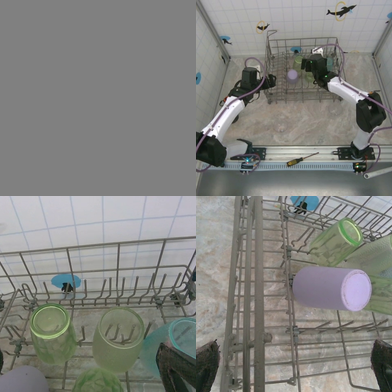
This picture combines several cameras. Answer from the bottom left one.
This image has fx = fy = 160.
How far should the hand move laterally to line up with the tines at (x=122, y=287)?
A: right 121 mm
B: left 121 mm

A

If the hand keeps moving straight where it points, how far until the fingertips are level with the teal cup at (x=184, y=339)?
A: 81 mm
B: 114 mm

A

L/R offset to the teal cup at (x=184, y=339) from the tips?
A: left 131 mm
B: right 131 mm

B

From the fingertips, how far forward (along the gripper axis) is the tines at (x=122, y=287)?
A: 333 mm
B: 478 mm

A

